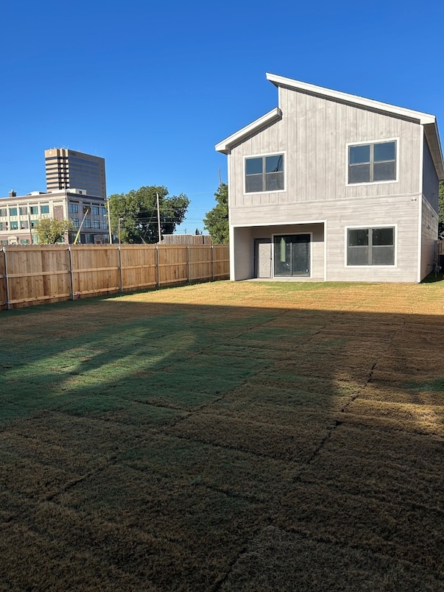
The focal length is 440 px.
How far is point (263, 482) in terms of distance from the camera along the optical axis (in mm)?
2811

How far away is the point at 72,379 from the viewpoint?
5.22 m

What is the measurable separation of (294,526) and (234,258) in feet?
58.1

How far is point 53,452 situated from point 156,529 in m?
1.32

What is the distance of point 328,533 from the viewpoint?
2.30m

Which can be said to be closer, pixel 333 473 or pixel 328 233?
pixel 333 473

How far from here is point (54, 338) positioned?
7.94 metres

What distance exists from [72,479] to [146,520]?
28.8 inches

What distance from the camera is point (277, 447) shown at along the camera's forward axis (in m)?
3.32

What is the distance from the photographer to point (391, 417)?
3.87 meters

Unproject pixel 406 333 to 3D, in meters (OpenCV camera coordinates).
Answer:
(3.12, 0.62, 7.45)

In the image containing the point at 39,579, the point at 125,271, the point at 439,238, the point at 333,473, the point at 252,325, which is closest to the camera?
the point at 39,579

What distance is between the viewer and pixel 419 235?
16.2 metres

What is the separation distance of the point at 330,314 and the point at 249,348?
11.9ft

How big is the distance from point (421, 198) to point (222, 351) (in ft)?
41.8

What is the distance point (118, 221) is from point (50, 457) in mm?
62339

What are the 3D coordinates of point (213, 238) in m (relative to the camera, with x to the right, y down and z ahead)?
(-0.80, -5.16, 39.85)

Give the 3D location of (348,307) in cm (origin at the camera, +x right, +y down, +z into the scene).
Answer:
(306, 27, 1066)

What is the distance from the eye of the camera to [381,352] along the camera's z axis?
244 inches

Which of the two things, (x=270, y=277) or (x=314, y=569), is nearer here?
(x=314, y=569)

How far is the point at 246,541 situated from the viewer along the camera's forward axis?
2.26 metres

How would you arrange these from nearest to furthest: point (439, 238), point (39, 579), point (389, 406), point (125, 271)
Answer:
1. point (39, 579)
2. point (389, 406)
3. point (125, 271)
4. point (439, 238)

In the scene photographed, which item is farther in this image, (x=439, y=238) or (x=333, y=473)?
(x=439, y=238)
